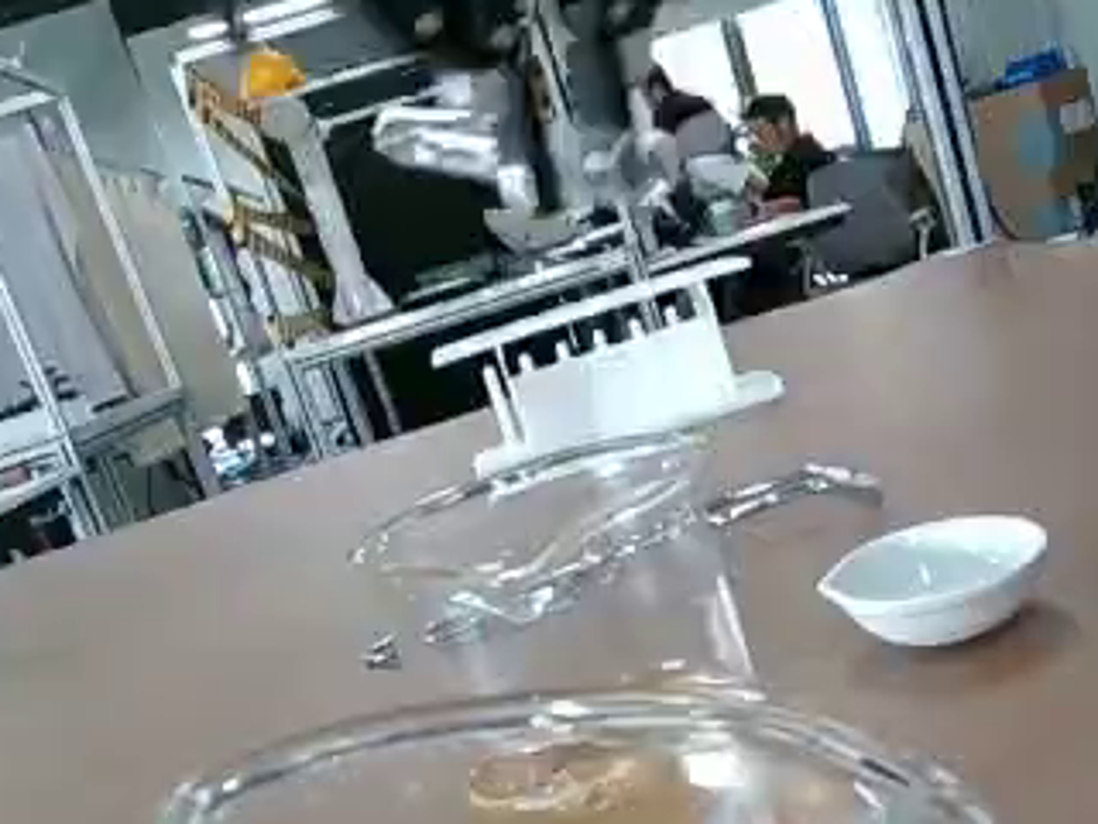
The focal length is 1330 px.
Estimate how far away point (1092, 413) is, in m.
0.619
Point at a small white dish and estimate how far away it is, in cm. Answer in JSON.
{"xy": [938, 581], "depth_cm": 40.3}
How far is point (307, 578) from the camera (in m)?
0.805
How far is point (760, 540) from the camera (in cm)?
58.0
